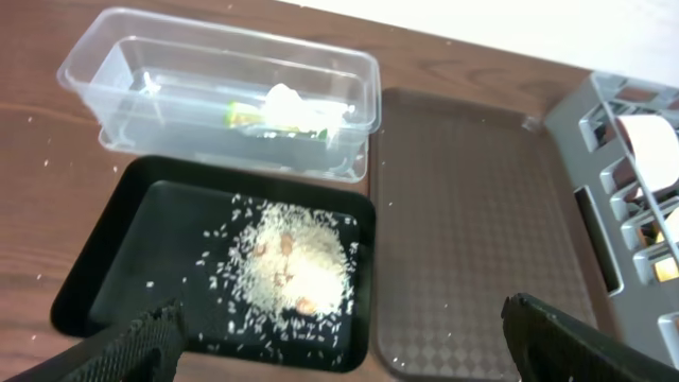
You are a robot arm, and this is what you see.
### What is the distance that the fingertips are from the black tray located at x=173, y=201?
~349 mm

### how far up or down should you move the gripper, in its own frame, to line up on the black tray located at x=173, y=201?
down by 108 mm

